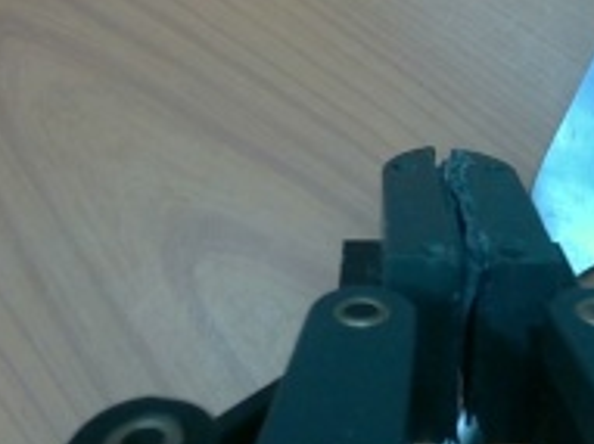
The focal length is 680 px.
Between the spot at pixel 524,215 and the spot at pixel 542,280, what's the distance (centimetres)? Approximately 1.1cm
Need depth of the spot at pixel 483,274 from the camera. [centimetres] Approximately 7.4cm
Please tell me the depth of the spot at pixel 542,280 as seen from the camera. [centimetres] Approximately 7.2cm
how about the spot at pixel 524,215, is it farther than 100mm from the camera No
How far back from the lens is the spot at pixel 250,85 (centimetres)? Approximately 14.7cm
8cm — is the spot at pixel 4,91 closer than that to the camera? No
